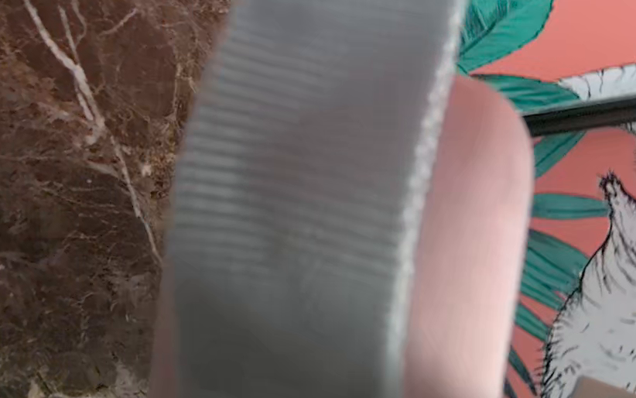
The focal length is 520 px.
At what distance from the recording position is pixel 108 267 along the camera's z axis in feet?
0.959

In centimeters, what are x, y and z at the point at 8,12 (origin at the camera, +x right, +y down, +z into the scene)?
(-14.8, -8.5, 24.6)

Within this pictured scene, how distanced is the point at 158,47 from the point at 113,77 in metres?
0.047

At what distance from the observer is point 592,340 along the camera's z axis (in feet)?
2.440

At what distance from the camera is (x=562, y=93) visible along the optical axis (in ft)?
2.568

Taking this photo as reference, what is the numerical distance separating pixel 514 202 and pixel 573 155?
0.843 m

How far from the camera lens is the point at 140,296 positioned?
31.1 centimetres

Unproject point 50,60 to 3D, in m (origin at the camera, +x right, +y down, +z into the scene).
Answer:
(-0.137, -0.068, 0.267)

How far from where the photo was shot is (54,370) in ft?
0.852

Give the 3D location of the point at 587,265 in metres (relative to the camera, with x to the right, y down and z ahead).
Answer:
(0.399, 0.087, 0.771)

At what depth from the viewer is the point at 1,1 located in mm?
243

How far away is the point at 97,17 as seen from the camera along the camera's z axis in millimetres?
295

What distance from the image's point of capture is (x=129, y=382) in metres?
0.300

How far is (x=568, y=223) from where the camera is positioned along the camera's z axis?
0.796 meters
